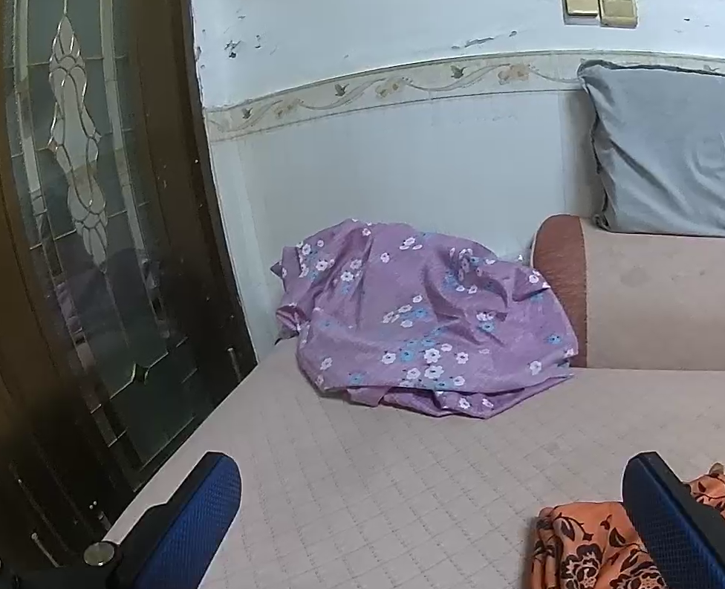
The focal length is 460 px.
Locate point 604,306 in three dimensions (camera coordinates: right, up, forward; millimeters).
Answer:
(424, -17, 724)

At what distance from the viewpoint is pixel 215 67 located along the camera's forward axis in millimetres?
1132

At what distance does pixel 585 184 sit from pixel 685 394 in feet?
1.732

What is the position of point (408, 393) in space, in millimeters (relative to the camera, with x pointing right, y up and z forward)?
(69, -151, 687)

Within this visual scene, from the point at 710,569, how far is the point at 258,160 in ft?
4.253

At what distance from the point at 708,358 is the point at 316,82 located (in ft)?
3.553

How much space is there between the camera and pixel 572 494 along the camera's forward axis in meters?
0.466

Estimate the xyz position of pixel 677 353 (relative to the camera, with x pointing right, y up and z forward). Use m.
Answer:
(0.559, -0.099, 0.670)

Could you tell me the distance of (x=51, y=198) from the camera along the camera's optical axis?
756 millimetres

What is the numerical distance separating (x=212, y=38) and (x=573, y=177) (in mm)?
1031

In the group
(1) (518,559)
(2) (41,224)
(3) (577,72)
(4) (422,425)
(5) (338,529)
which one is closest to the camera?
(1) (518,559)

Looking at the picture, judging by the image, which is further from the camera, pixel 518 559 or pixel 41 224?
pixel 41 224

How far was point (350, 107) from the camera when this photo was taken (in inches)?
42.20

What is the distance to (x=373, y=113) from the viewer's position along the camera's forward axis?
1.055 meters

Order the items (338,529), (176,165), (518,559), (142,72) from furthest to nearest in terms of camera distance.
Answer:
(176,165) → (142,72) → (338,529) → (518,559)

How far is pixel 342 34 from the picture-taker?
3.315ft

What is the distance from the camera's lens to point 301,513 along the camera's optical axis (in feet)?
1.690

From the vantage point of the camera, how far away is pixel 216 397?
1.228 metres

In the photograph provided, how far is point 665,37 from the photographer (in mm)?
727

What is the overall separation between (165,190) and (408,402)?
80.6 centimetres

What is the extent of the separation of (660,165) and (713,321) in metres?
0.329

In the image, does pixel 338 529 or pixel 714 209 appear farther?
pixel 714 209
